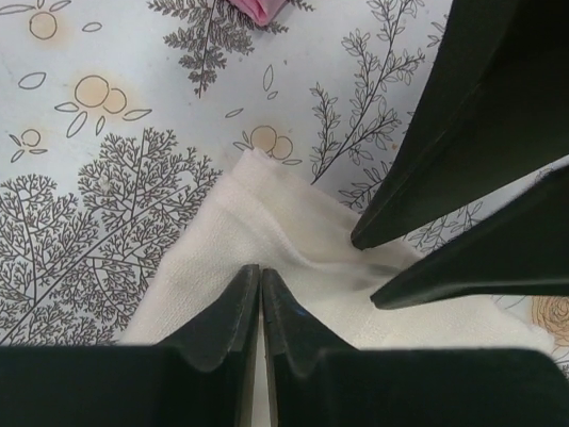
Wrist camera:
Quick one: depth of the surface at (397, 82)?
A) 62 inches B) 14 inches C) 7 inches D) 29 inches

C)

Quick one: depth of the surface at (46, 165)?
A) 3 inches B) 5 inches

B)

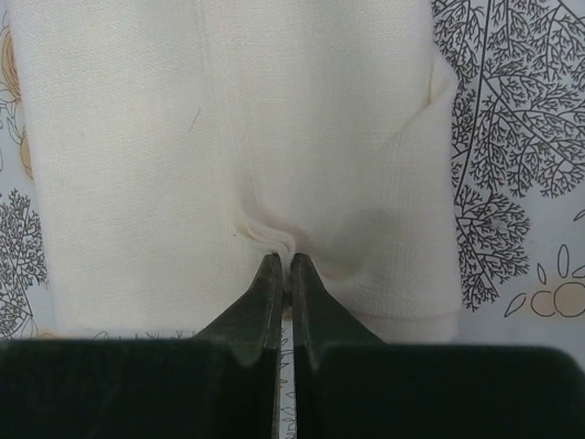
Quick one: depth of the surface at (396, 42)?
A) 5 inches B) 11 inches

A)

Quick one: depth of the surface at (238, 9)?
A) 6 inches B) 3 inches

A)

